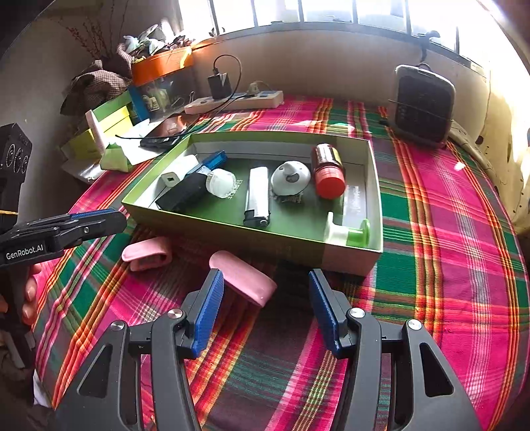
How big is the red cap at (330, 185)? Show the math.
Actual span ≈ 3.0 cm
Edge pixels: (327, 166), (333, 199)
Span in the image = √((333 − 327)² + (199 − 166)²) = 34 px
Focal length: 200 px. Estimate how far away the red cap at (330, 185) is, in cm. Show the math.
Distance from the camera = focal length × actual span / span in the image = 200 × 3.0 / 34 = 17.6 cm
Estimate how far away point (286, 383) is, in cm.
9.6
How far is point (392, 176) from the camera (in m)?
0.204
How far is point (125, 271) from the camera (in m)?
0.164
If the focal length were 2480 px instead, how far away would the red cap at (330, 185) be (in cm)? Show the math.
Distance from the camera = focal length × actual span / span in the image = 2480 × 3.0 / 34 = 218.8 cm
